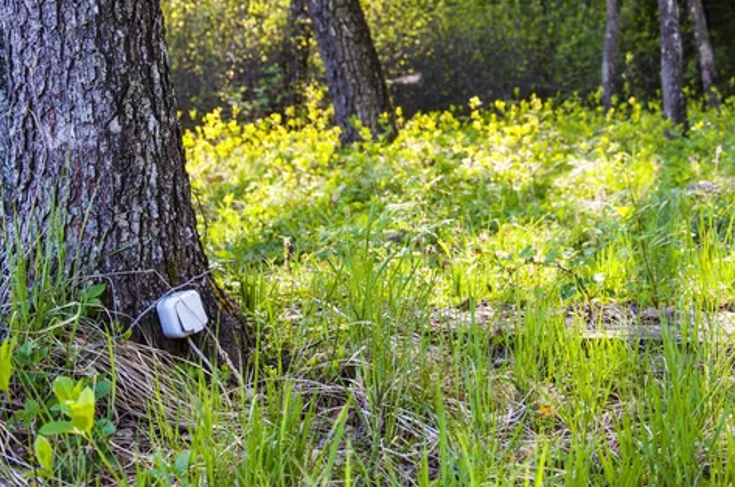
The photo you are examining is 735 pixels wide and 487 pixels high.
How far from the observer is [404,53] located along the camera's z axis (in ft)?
39.4

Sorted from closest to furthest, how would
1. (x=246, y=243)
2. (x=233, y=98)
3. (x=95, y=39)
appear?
1. (x=95, y=39)
2. (x=246, y=243)
3. (x=233, y=98)

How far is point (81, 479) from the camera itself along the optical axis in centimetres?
182

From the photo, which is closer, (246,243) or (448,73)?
(246,243)

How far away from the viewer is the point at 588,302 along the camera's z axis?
304cm

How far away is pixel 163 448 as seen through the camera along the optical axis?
1.99m

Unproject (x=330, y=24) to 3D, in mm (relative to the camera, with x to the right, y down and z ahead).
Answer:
(-352, -2064, 7499)

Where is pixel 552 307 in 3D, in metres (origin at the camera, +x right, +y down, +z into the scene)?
(0.65, 0.22, 2.86)

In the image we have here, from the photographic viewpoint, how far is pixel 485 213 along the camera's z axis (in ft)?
15.0

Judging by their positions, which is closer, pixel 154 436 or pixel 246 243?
pixel 154 436

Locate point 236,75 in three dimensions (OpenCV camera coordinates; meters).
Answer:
(-1.73, -2.22, 10.50)

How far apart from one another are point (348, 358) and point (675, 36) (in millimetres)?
6613

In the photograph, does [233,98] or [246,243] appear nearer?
[246,243]

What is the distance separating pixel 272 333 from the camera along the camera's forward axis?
2.68 meters

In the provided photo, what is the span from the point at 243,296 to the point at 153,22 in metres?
1.01

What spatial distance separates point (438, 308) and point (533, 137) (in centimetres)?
465

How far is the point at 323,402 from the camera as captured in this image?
2.37 m

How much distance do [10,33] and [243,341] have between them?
1.18 meters

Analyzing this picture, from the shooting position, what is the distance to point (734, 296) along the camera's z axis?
9.52 ft

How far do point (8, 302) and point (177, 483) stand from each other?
82 centimetres

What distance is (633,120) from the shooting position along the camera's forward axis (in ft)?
27.0

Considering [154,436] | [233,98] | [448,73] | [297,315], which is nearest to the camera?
[154,436]

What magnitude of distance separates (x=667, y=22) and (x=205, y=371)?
6868 mm
